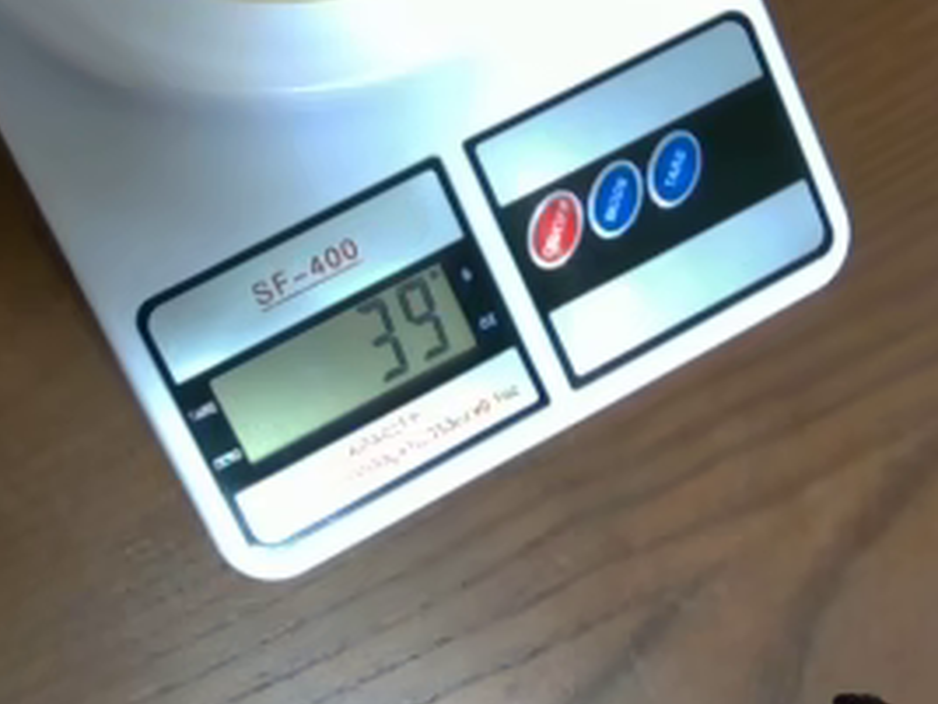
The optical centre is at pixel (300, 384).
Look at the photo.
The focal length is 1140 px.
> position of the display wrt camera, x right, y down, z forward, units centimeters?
(1.9, -1.0, 22.7)
